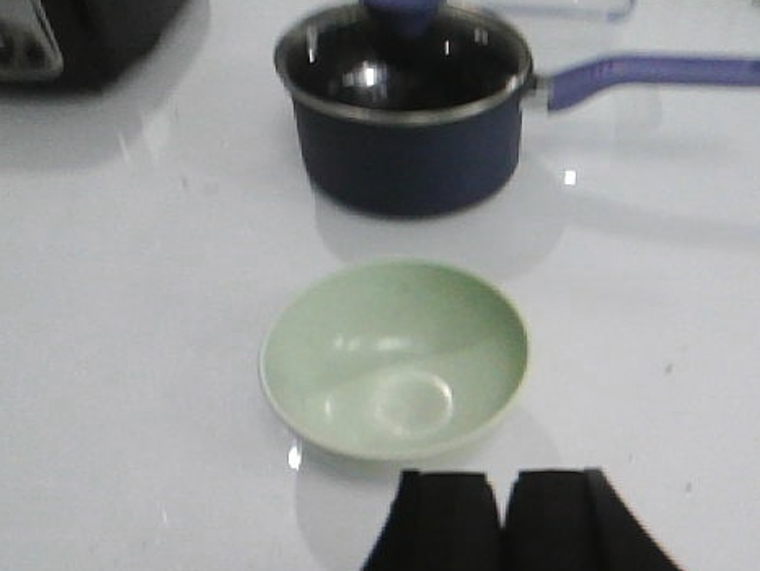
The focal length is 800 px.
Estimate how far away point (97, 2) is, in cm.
60.6
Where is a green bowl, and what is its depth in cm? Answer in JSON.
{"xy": [397, 361], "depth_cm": 47.0}
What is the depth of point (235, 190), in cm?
57.2
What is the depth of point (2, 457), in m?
0.41
